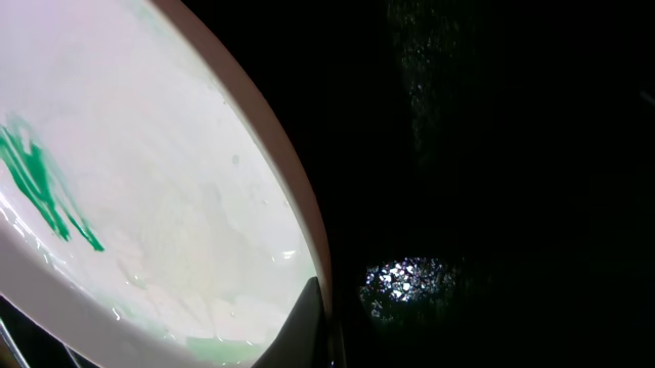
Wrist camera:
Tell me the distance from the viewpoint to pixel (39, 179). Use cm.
13.0 cm
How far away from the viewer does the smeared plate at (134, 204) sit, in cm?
11.4 cm
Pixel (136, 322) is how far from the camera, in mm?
141 mm
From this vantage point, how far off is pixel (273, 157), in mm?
72 mm
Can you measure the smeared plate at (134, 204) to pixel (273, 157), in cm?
7.0 cm
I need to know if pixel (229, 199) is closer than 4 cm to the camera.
Nope
